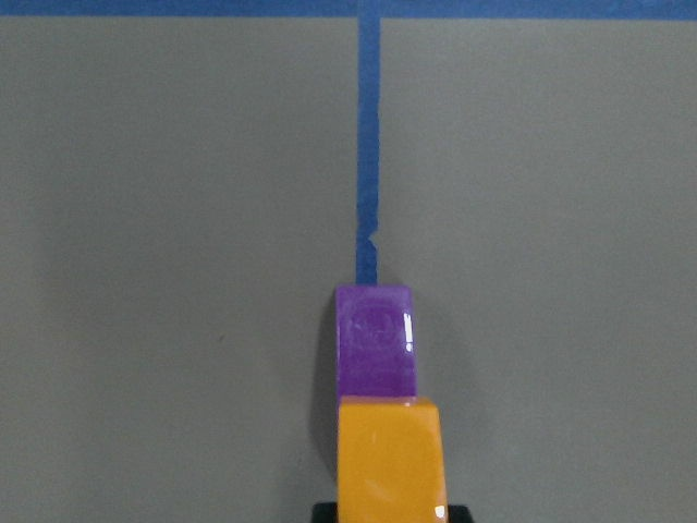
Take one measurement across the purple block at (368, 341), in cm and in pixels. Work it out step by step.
Actual span: about 3.0 cm
Edges: (337, 341), (413, 341)
Span in the image = 413 - 337 = 76 px
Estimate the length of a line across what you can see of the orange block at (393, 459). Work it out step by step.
Actual span: about 3.1 cm
Edges: (338, 459), (442, 459)
Span in the image = 442 - 338 = 104 px
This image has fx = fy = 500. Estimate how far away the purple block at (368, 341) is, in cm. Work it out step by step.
Distance = focal length * actual span / span in the image = 500 * 3.0 / 76 = 19.7 cm
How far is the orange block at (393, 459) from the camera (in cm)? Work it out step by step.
Distance = focal length * actual span / span in the image = 500 * 3.1 / 104 = 14.9 cm
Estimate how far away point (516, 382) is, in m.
0.228
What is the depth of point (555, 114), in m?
0.227
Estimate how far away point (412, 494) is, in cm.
14.5
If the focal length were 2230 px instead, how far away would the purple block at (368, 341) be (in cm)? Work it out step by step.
Distance = focal length * actual span / span in the image = 2230 * 3.0 / 76 = 88.0 cm
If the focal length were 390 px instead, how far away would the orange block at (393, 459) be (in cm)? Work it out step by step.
Distance = focal length * actual span / span in the image = 390 * 3.1 / 104 = 11.6 cm
